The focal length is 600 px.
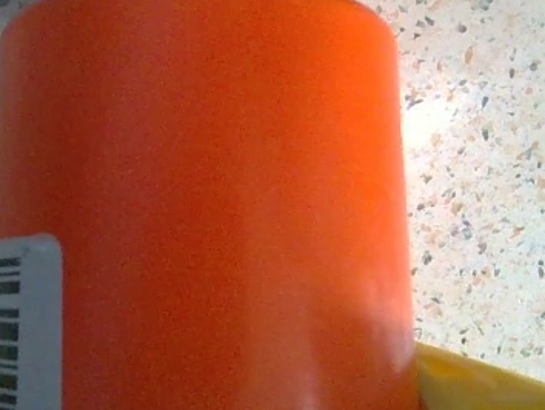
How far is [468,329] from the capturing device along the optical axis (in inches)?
6.56

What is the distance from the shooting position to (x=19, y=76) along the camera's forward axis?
6.3 cm

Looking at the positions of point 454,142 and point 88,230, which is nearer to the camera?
point 88,230

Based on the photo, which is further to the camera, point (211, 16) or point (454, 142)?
point (454, 142)

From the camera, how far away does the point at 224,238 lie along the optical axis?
0.194 ft

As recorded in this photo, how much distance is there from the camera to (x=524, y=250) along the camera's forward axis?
16.8cm

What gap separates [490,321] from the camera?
0.169 metres

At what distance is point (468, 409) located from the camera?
7.4 cm

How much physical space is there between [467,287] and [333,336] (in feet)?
0.357

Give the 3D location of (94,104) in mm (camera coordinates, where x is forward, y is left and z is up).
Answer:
(59, 18, 10)

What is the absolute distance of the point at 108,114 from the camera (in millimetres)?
59

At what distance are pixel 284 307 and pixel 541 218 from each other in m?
0.126

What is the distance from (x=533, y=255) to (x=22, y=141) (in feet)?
0.474

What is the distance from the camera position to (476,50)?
5.86 inches

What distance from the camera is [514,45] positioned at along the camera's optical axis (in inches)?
6.00

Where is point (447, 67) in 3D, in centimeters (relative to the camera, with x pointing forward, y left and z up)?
(14.7, -4.1, 3.3)

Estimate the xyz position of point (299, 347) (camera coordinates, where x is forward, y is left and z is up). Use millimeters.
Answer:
(62, -2, -14)

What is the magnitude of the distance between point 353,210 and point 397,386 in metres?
0.021

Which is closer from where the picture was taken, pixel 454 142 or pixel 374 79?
pixel 374 79

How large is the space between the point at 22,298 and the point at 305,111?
35 millimetres
